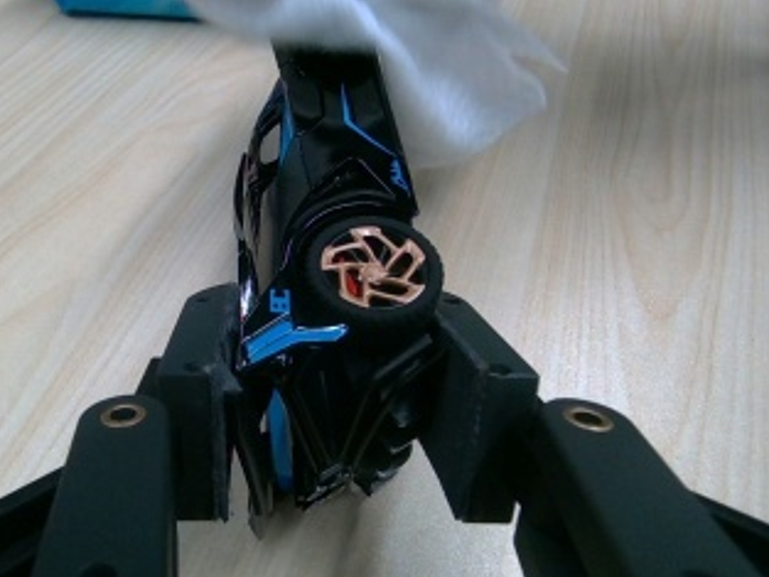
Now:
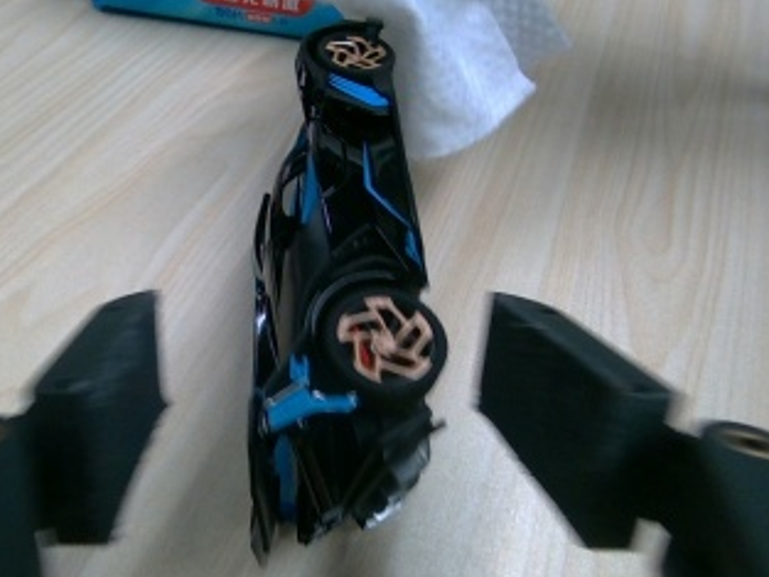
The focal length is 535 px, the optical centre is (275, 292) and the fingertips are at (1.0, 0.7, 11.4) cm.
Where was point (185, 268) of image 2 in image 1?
[157, 256]
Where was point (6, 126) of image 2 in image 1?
out of view
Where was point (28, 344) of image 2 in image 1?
out of view
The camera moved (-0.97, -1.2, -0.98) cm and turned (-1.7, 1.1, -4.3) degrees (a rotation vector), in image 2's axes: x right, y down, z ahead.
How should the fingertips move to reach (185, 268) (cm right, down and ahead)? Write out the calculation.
Same point in image 1: (157, 256)
Lens distortion: small
Corrected for the turn = (157, 256) rotated by (1.7, -1.1, 4.3) degrees = (150, 231)
Parallax in y = 231 - 268 = -37 px
Pixels from centre = 231 - 292 = -61 px
Depth = (focal length × move down - pixels from centre × move ahead) / parallax = (535 × (-1.2) - (-61) × (-0.98)) / (-37) = (-642 - 59.78) / (-37) = -701.78 / (-37) = 19.0 cm
Right of the camera = (x - centre x) × depth / focal length = (185 - 275) × 19.0 / 535 = -3.2 cm
Down from the camera = (y - centre y) × depth / focal length = (268 - 292) × 19.0 / 535 = -0.9 cm
Offset = (right, down, depth) - fingertips = (-3.2, -0.9, 19.0) - (1.0, 0.7, 11.4) = (-4.2, -1.6, 7.6) cm
Would the fingertips close on that exact spot? no
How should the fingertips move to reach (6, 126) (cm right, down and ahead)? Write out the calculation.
Same point in image 1: out of view, so can't triangulate
Depth ≈ 22.5 cm
Right of the camera = (x - centre x) × depth / focal length = (6 - 275) × 22.5 / 535 = -11.3 cm
Down from the camera = (y - centre y) × depth / focal length = (126 - 292) × 22.5 / 535 = -7.0 cm
Offset = (right, down, depth) - fingertips = (-11.3, -7.0, 22.5) - (1.0, 0.7, 11.4) = (-12.3, -7.7, 11.1) cm
Would the fingertips close on that exact spot? no
